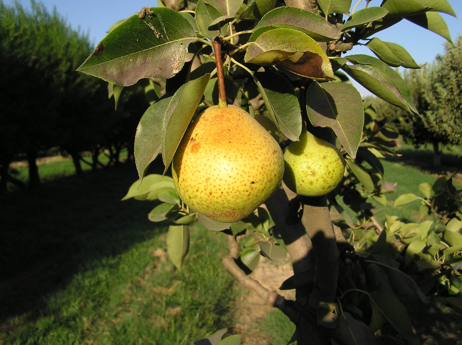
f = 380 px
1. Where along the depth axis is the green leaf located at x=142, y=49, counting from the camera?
250 millimetres
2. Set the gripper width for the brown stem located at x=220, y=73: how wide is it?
4 millimetres
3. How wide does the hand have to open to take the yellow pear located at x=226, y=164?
73 millimetres
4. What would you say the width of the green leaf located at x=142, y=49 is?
41 millimetres
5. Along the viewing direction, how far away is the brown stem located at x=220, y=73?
247 millimetres
